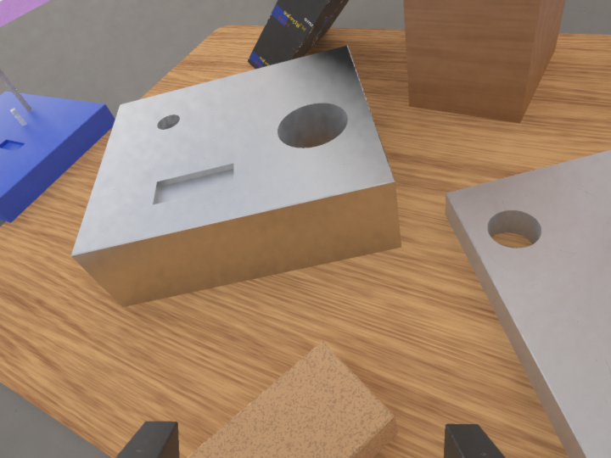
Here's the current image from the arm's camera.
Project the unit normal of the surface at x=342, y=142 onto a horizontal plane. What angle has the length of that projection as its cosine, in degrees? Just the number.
90
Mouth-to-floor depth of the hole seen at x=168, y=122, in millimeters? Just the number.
6
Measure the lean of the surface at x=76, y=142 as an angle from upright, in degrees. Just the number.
0
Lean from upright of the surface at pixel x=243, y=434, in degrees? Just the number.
90
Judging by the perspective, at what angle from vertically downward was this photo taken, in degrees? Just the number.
43
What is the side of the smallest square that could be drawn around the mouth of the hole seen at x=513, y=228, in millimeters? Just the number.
23
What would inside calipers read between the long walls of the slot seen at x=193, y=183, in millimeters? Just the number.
18
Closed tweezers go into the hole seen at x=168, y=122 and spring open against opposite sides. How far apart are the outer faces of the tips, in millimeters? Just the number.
15
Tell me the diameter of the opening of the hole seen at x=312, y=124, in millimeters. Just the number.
39
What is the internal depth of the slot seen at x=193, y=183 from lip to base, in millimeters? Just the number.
4
